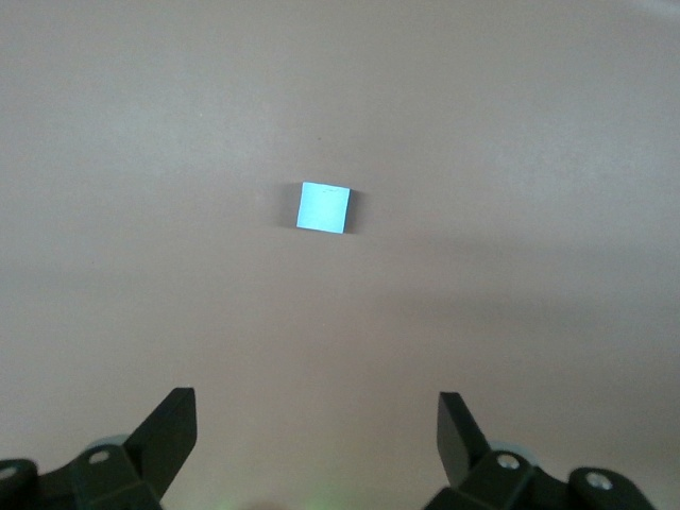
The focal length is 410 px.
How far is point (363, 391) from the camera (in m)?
0.646
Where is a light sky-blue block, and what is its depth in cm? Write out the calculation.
Position in the image: (324, 202)
Opposite edges: (300, 204), (346, 211)
Apparent size = √((346 - 300)² + (211 - 204)²) = 47 px
Physical size ≈ 6.1 cm
Depth = focal length × physical size / apparent size = 410 × 6.1 / 47 = 53.2 cm
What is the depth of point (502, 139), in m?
0.584
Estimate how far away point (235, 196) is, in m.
0.594
